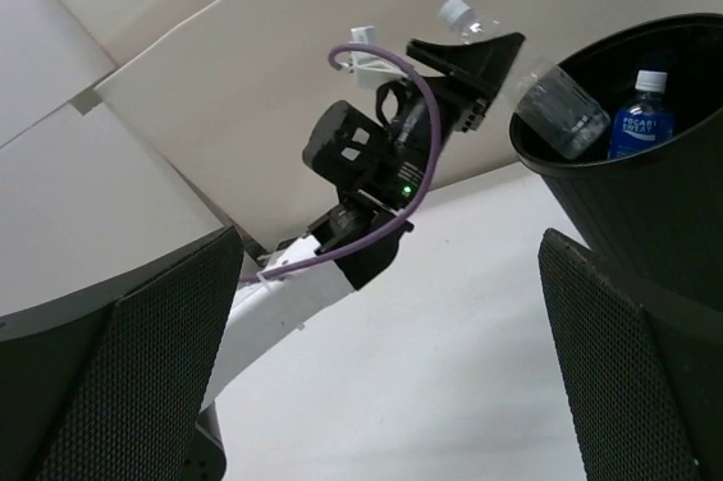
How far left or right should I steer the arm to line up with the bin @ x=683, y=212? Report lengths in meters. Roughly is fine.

0.24 m right, more or less.

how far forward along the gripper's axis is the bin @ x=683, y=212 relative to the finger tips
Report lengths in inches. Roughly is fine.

7 in in the pointing direction.

